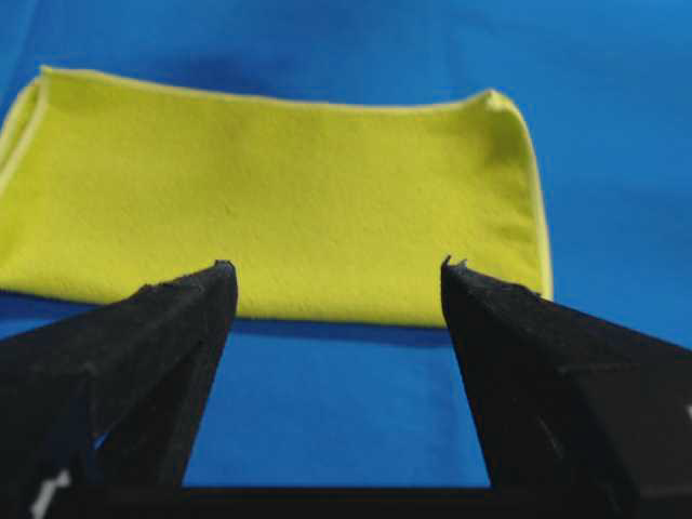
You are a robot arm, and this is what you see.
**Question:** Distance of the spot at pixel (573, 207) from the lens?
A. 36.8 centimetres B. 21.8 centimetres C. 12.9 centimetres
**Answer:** A

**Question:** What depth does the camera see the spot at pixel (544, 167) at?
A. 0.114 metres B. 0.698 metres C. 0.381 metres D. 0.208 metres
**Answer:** C

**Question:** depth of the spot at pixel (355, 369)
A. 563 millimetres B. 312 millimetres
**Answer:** B

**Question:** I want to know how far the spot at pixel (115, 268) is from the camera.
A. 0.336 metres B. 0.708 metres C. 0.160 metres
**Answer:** A

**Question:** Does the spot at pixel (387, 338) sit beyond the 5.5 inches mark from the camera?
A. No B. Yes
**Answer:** B

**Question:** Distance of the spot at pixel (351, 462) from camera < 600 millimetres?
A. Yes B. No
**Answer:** A

